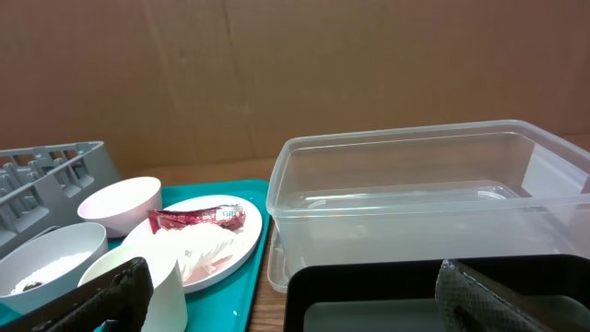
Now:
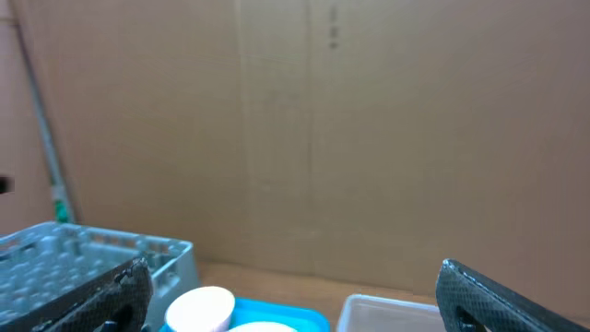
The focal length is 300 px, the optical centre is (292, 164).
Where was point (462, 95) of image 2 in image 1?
out of view
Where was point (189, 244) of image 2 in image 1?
[100, 143]
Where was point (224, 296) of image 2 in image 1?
[149, 182]
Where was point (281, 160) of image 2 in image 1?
[191, 19]
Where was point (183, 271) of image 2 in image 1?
[96, 169]
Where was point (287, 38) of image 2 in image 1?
out of view
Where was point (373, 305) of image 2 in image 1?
[315, 143]
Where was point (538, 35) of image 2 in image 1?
out of view
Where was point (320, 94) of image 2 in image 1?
out of view
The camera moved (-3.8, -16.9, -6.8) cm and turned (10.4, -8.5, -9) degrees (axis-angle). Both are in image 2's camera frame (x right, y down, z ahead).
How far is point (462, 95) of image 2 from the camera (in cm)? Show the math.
In image 1: out of view, so can't triangulate
Estimated depth ≈ 52.1 cm
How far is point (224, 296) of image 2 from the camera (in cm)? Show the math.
In image 1: (149, 182)
Lens distortion: small
With the camera's turn undone = (149, 182) rotated by (-10.4, 8.5, 9) degrees = (193, 216)
Disparity in y = 216 − 296 = -80 px
Pixels from centre = 216 − 164 = 52 px
Depth = (focal length × move down − pixels from centre × move ahead) ÷ disparity = (300 × (-16.9) − 52 × (-6.8)) ÷ (-80) = (-5070 − (-353.6)) ÷ (-80) = -4716.4 ÷ (-80) = 59.0 cm
